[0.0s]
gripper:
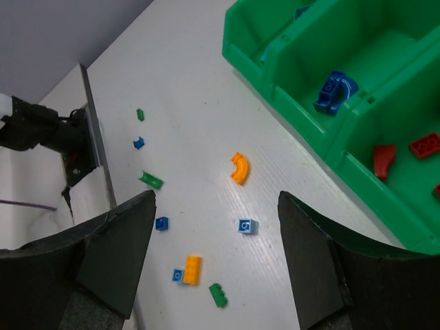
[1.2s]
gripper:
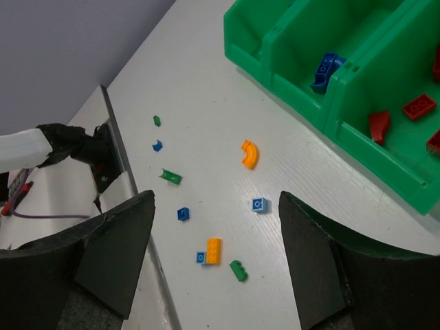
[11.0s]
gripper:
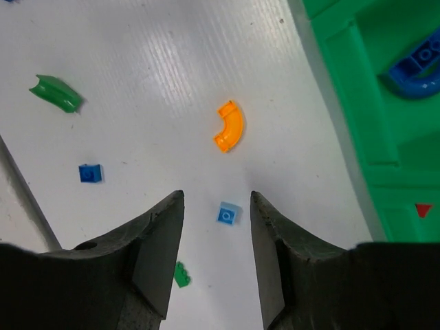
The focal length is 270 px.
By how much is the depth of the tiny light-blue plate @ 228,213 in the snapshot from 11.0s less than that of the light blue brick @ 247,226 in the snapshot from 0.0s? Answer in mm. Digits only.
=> 76
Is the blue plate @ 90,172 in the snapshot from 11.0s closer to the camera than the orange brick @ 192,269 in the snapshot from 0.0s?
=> yes
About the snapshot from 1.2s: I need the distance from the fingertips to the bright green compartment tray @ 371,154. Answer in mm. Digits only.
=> 172
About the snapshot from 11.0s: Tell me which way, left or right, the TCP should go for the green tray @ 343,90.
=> right
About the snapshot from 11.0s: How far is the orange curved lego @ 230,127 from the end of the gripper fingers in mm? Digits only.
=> 88
